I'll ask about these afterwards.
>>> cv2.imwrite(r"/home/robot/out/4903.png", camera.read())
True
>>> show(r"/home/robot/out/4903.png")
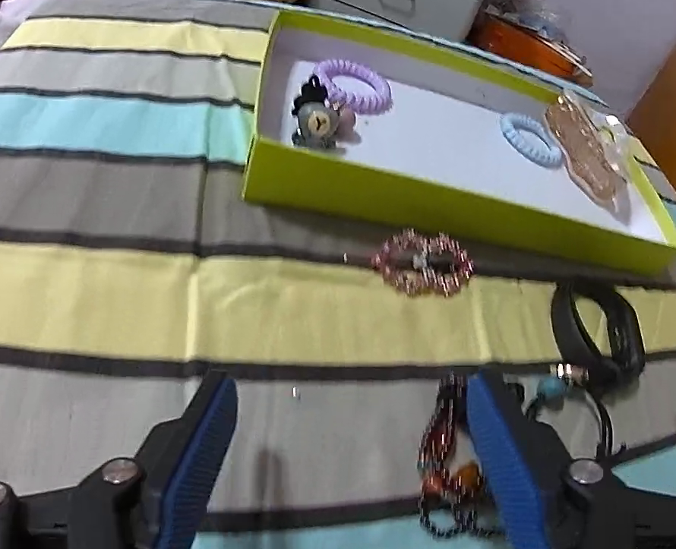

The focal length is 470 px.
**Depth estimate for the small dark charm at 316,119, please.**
219 millimetres

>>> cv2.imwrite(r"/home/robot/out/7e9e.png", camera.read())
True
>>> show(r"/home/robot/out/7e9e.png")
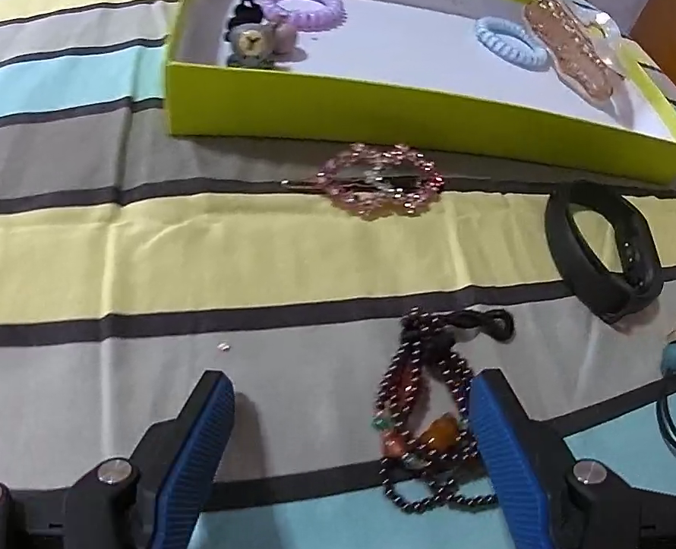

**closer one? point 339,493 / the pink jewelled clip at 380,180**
point 339,493

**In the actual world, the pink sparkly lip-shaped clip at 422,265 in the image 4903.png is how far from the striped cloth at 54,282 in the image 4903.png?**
151 millimetres

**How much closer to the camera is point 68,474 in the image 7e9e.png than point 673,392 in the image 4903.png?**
107 millimetres

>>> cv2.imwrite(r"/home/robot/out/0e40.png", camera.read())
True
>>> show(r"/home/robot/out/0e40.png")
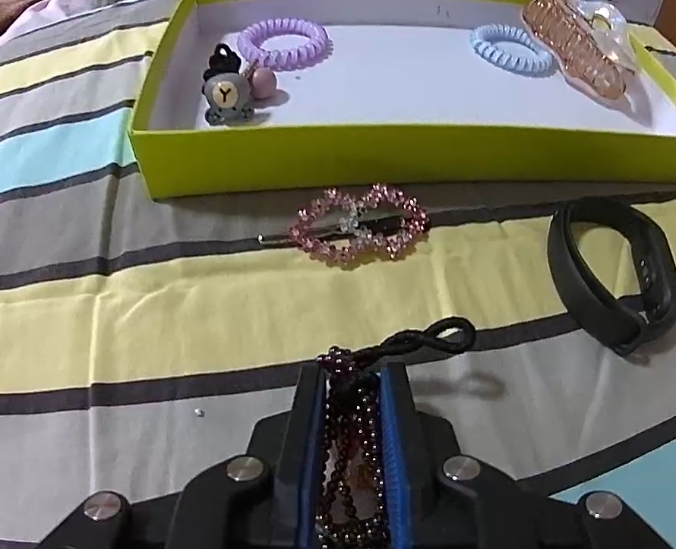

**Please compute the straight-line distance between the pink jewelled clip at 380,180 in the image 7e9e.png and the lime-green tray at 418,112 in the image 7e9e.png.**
32 millimetres

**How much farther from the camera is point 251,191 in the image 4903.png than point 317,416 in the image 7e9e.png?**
71 millimetres

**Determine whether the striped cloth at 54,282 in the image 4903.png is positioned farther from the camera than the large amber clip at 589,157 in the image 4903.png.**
nope

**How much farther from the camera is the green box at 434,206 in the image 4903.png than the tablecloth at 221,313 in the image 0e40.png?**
55 millimetres

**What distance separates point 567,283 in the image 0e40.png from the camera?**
151 millimetres

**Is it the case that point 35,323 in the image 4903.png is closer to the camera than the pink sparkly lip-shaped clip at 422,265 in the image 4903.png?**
yep

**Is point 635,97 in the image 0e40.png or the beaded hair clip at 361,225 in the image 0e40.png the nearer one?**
the beaded hair clip at 361,225 in the image 0e40.png

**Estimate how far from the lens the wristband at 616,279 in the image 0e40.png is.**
162 millimetres

